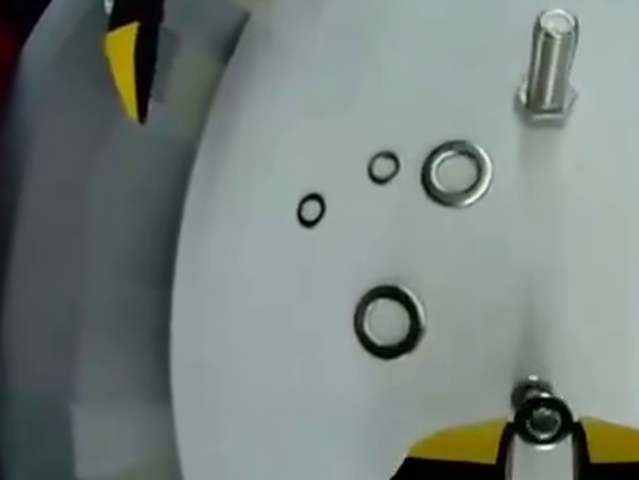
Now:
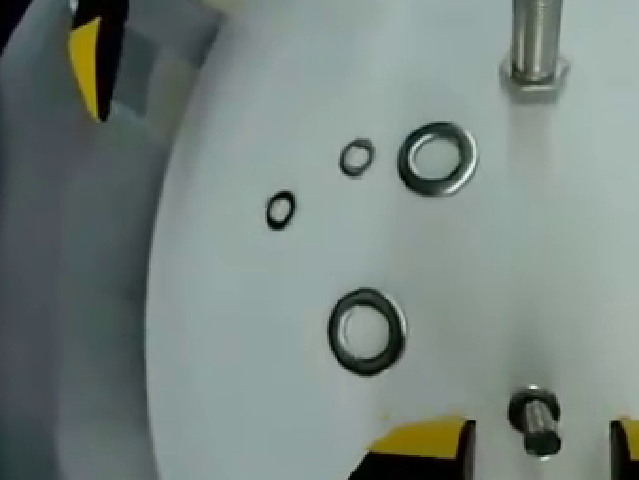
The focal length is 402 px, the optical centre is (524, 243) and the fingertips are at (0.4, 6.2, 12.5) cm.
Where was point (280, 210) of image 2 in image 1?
[311, 210]
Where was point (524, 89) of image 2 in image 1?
[536, 117]
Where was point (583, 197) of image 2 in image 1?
[583, 215]
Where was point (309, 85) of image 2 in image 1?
[336, 96]
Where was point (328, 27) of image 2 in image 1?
[354, 40]
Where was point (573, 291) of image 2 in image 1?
[572, 297]
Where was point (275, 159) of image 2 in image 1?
[304, 163]
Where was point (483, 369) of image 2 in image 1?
[492, 359]
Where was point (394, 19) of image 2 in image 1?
[417, 38]
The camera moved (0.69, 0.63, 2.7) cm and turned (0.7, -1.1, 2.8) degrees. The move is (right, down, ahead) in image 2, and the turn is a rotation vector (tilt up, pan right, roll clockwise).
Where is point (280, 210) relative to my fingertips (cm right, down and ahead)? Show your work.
In image 1: (311, 210)
Lens distortion: too large to triangulate
Estimated depth ≈ 16.9 cm
Right of the camera ≈ -11.9 cm
Down from the camera ≈ -1.6 cm
Offset = (right, down, depth) − fingertips = (-11.9, -1.6, 16.9) − (0.4, 6.2, 12.5) = (-12.3, -7.8, 4.4) cm
Would closing now pinch that exact spot? no
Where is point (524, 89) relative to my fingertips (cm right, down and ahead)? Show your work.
In image 1: (536, 117)
Lens distortion: small
With the camera's turn undone = (536, 117) rotated by (-0.7, 1.1, -2.8) degrees = (538, 122)
Disparity in y = 122 − 89 = 33 px
Pixels from centre = 122 − 243 = -121 px
Depth = (focal length × move down − pixels from centre × move ahead) / disparity = (402 × 0.63 − (-121) × 2.7) / 33 = (253.26 − (-326.7)) / 33 = 579.96 / 33 = 17.6 cm
Right of the camera ≈ 0.0 cm
Down from the camera ≈ -7.1 cm
Offset = (right, down, depth) − fingertips = (0.0, -7.1, 17.6) − (0.4, 6.2, 12.5) = (-0.4, -13.3, 5.1) cm
Would closing now pinch that exact spot? no
